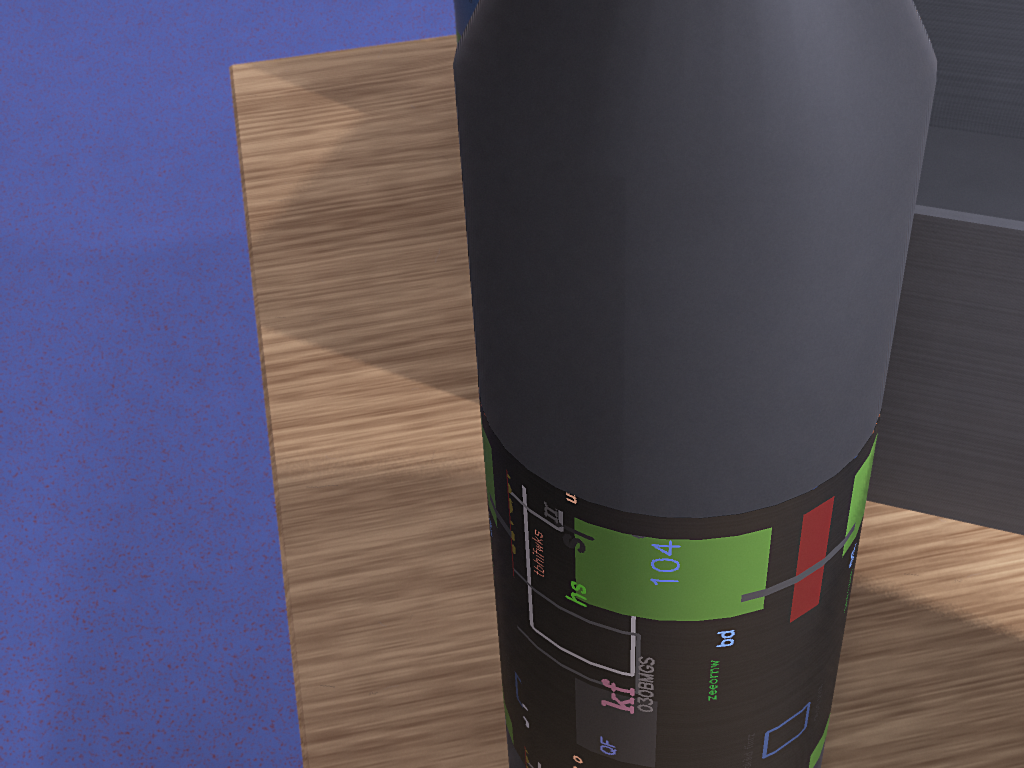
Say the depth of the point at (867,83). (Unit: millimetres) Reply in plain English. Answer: The depth is 230mm.
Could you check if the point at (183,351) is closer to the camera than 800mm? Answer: nope
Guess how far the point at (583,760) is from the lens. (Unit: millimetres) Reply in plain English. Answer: Looks like 341mm.
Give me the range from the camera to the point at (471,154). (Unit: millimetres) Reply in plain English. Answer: Roughly 255mm.
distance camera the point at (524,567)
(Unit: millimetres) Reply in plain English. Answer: Depth: 312mm.
